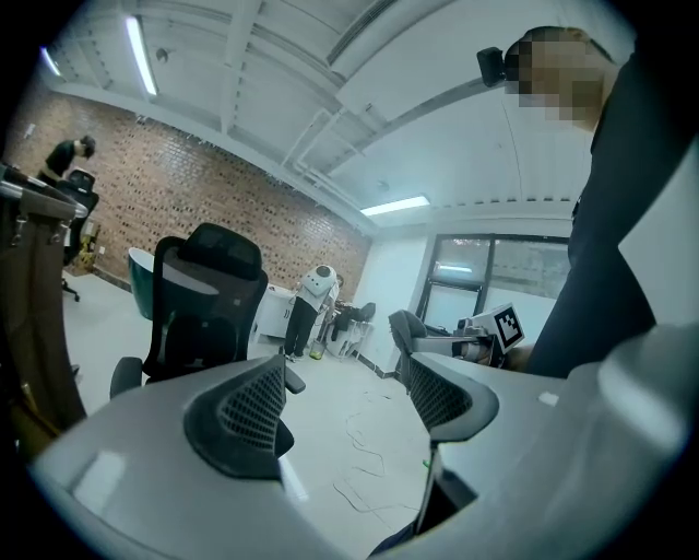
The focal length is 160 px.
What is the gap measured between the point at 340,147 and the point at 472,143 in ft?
5.409

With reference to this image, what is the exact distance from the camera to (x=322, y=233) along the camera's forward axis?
3079 millimetres

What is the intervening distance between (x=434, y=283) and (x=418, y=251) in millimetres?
644

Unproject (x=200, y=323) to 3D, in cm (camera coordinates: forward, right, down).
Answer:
(54.2, -63.0, 19.1)

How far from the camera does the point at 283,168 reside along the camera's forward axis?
7.748 feet

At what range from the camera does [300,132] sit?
1.785 metres

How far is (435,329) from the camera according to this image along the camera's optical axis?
97.44 inches

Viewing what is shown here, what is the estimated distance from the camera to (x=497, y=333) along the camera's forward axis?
0.590 ft

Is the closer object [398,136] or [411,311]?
[398,136]

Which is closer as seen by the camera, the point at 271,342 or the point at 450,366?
the point at 450,366

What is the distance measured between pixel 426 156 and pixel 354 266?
2.466 m

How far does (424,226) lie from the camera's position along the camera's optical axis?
288.5cm

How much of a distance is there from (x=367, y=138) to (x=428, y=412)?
7.927 feet

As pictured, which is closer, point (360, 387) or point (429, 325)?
point (360, 387)

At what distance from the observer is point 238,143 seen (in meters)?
1.880

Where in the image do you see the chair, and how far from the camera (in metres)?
(209, 296), 0.578 metres

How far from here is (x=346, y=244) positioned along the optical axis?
343.4 cm

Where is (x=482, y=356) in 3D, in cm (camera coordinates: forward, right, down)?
(18.4, 18.7, 11.1)
